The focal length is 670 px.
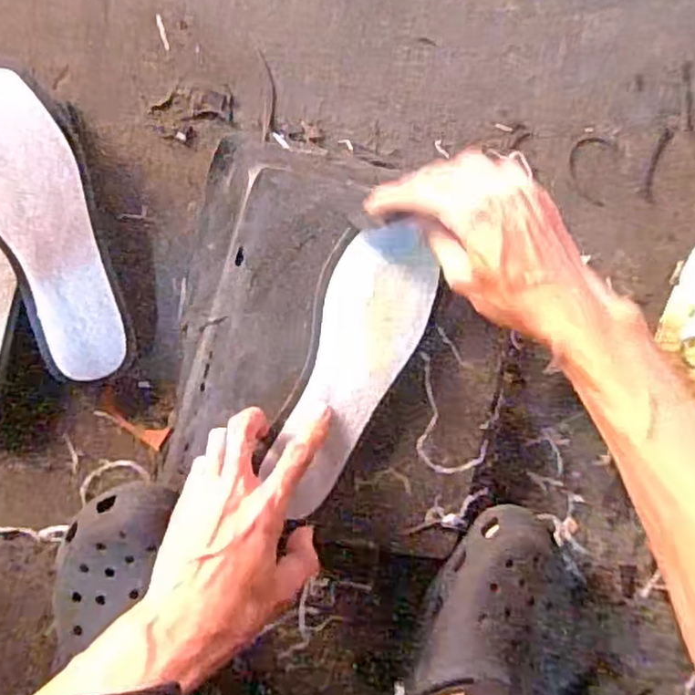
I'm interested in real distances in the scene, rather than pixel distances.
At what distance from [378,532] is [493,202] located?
287 mm

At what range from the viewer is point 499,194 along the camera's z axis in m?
0.427

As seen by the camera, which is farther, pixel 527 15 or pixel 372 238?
pixel 527 15

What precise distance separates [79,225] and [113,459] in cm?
18.8

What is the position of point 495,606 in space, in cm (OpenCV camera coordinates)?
(11.1, 19.1, 54.9)

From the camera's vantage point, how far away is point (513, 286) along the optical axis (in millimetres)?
423

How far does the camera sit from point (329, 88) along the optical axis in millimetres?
571

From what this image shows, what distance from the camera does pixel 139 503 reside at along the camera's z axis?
50.2 cm

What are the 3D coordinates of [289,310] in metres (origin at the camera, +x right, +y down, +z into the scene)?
(-0.047, -0.032, 0.534)

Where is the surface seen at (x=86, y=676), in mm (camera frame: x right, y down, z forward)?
(-151, 185, 408)

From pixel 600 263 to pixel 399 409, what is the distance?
0.765ft

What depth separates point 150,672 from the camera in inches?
16.08

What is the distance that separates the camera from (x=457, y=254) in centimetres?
44.8

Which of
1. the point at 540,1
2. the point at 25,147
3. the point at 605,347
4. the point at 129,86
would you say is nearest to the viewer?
the point at 605,347

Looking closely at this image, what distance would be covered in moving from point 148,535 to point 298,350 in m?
0.172

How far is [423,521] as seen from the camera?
56.6cm

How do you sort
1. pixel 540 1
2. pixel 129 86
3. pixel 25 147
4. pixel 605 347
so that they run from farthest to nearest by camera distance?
pixel 540 1 > pixel 129 86 > pixel 25 147 > pixel 605 347

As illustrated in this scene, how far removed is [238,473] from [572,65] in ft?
1.535

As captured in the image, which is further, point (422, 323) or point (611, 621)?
point (611, 621)

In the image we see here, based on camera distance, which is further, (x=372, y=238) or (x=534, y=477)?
(x=534, y=477)

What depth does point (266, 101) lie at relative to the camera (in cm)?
55.4

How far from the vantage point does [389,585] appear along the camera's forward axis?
1.853 ft

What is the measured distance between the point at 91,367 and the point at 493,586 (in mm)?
354
